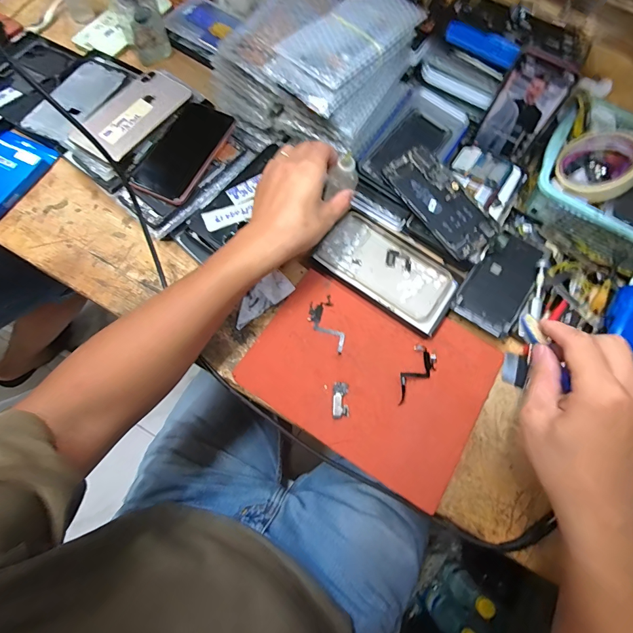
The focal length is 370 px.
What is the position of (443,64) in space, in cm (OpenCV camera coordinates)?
(17.0, -33.7, 48.9)

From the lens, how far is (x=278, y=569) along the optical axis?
16.54 inches

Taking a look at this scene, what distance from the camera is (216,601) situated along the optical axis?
35.1cm

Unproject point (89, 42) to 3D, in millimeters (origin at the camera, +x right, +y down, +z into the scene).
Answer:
(-356, -430, 573)

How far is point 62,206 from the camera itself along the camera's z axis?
0.47m

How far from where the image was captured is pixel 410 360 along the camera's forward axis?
1.383 feet

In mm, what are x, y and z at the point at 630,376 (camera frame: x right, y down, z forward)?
(216, 41, 251)

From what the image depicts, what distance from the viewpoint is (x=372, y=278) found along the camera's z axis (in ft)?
1.49

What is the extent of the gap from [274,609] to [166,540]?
13.0 cm

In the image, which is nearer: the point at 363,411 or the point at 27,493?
the point at 27,493

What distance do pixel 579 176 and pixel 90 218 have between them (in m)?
0.63

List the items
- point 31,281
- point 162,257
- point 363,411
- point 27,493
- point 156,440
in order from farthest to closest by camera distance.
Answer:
point 31,281 > point 156,440 > point 162,257 > point 363,411 > point 27,493

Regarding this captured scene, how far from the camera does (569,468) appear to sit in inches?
9.71

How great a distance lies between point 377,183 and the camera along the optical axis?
47.7 centimetres

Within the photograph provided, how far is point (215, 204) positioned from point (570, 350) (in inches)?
15.25

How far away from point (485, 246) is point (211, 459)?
47.2 centimetres

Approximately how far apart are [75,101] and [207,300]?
1.273ft

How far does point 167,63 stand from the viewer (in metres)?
0.58

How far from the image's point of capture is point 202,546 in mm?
402

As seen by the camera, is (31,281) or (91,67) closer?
(91,67)

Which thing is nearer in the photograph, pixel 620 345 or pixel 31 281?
pixel 620 345

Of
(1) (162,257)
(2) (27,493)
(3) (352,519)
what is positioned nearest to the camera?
(2) (27,493)

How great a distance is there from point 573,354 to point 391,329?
0.20 metres
